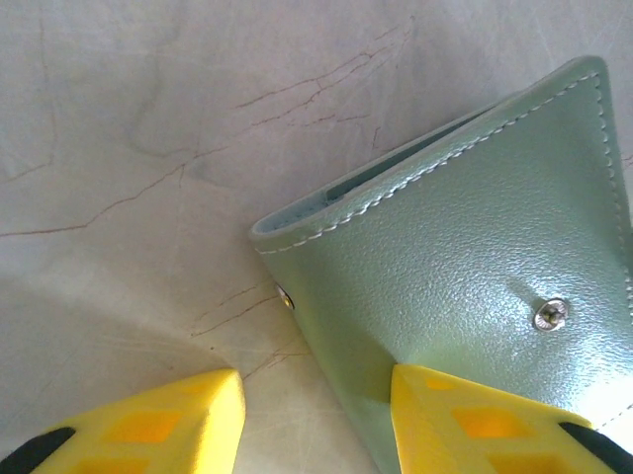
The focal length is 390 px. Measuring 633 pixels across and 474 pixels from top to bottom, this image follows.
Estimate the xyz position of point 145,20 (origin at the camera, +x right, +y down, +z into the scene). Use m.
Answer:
(-0.028, -0.037, 0.066)

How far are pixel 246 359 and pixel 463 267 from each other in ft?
0.17

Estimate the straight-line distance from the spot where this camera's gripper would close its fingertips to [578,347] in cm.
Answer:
6.7

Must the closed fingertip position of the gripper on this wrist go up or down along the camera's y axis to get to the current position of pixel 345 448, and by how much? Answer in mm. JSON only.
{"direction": "down", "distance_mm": 26}

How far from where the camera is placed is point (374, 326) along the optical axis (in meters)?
0.08

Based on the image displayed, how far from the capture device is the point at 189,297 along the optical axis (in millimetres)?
82

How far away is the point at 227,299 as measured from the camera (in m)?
0.09

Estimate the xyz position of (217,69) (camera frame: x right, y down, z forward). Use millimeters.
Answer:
(-17, -32, 72)

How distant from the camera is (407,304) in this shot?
81 mm

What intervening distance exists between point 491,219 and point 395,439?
5.9cm

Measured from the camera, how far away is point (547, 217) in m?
0.08

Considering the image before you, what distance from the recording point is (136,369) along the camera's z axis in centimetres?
8.2

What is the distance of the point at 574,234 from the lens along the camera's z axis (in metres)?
0.09

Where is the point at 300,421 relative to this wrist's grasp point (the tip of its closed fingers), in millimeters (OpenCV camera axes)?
(-4, 13, 9)

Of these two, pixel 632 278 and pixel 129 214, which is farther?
pixel 632 278

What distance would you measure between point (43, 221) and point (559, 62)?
4.98 inches

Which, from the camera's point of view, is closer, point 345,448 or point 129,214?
point 129,214

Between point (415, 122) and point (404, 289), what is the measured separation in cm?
4.0

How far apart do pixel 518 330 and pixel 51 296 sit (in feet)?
0.33

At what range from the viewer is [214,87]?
0.239 ft

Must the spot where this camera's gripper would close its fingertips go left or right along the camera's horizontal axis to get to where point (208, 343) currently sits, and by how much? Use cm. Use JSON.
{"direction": "left", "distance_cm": 2.4}

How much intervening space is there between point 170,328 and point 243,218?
28 millimetres

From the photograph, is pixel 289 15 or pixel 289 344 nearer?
pixel 289 15

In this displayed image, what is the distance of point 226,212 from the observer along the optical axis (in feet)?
0.26

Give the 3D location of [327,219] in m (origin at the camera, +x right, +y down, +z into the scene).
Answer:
(0.003, -0.003, 0.070)
